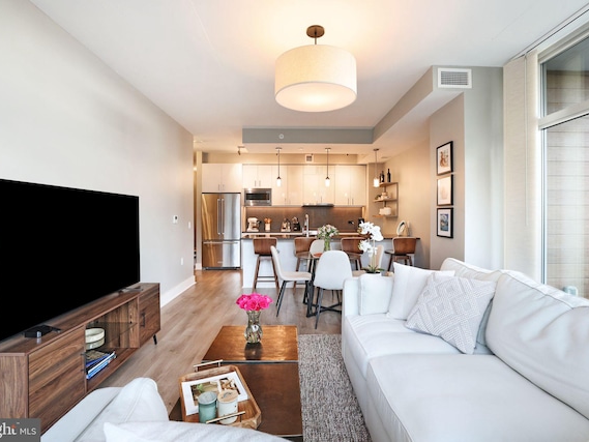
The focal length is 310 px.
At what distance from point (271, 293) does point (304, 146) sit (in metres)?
2.78

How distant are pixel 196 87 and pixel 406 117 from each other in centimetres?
265

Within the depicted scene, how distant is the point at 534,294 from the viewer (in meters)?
1.59

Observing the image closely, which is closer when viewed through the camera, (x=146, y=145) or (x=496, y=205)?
(x=496, y=205)

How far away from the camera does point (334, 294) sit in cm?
499

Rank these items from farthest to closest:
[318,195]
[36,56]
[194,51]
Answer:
[318,195]
[194,51]
[36,56]

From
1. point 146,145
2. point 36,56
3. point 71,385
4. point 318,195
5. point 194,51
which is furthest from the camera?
point 318,195

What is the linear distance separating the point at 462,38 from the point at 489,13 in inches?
12.9

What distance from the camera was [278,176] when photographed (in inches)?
293

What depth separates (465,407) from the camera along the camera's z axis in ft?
3.97

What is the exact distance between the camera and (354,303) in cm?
246

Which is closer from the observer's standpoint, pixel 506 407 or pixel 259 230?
pixel 506 407

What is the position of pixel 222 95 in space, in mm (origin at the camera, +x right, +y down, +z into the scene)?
(-914, -1579, 3920)

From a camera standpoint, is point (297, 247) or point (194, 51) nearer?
point (194, 51)

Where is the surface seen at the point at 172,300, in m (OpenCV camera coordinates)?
(-1.83, 1.19, 4.66)

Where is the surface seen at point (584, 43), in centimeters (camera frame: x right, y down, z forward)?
(241, -147, 253)

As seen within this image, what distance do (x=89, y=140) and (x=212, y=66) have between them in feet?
4.47

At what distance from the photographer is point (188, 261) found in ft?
18.4

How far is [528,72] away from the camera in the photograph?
2.87m

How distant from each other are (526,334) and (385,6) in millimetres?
2292

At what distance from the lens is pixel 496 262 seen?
10.5 feet

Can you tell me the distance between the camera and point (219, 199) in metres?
7.34

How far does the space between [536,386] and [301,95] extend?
222 centimetres
